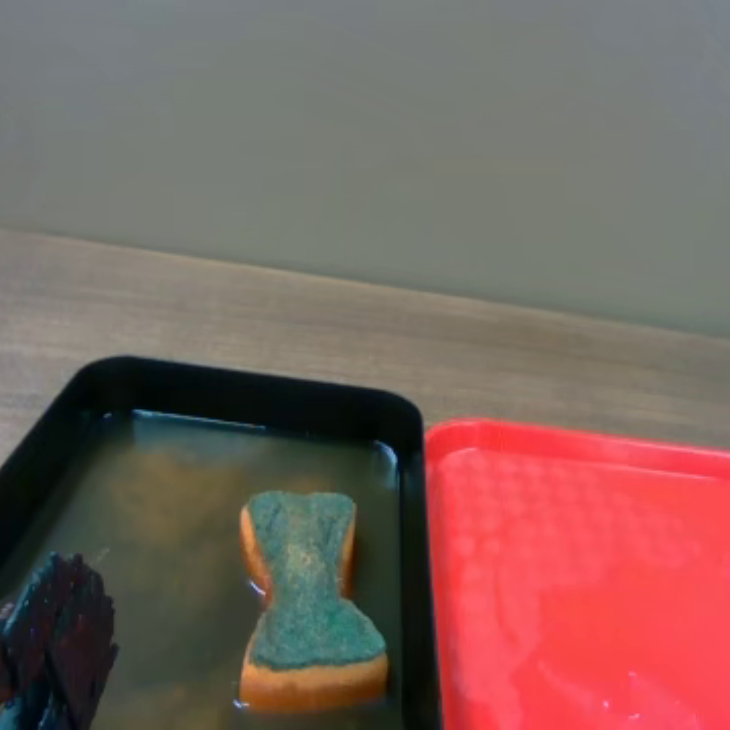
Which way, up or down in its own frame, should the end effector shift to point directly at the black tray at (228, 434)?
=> down
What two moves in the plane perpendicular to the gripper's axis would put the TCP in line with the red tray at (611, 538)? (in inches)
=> right by 3.9 inches; down by 6.9 inches
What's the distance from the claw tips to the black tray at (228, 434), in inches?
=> 12.1 inches
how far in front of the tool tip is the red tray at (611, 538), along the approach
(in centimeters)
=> 21.8 centimeters
